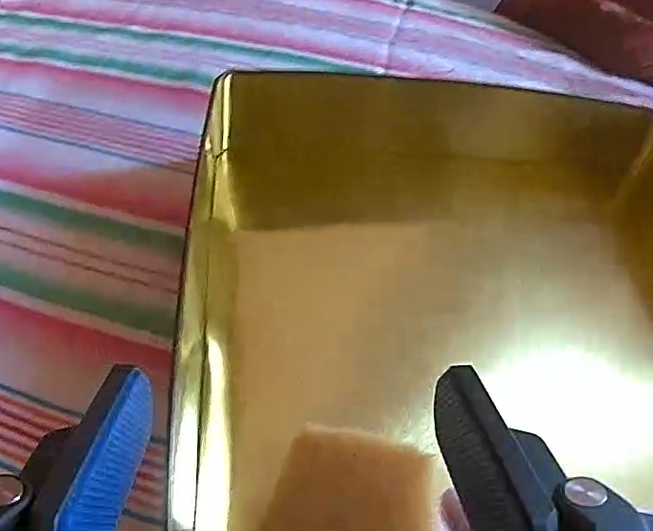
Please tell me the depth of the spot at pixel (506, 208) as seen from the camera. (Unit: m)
0.319

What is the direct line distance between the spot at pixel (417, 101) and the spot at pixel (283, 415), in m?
0.183

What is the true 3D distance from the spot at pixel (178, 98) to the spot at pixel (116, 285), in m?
0.147

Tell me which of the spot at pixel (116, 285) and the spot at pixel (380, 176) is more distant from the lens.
spot at pixel (380, 176)

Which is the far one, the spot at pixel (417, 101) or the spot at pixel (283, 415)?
spot at pixel (417, 101)

